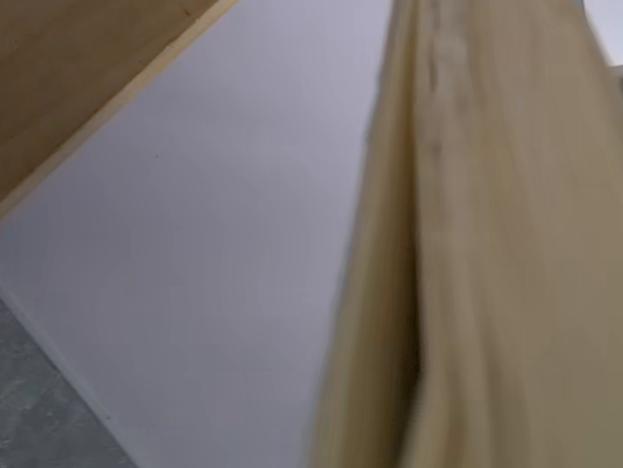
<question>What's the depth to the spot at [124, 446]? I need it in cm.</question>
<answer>Approx. 72.1 centimetres.</answer>
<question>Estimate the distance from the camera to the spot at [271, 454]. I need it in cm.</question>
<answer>Approx. 73.5 centimetres.</answer>
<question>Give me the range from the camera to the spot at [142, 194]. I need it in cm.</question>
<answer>Approx. 75.7 centimetres.</answer>
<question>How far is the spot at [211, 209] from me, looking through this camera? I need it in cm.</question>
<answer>Approx. 74.3 centimetres.</answer>
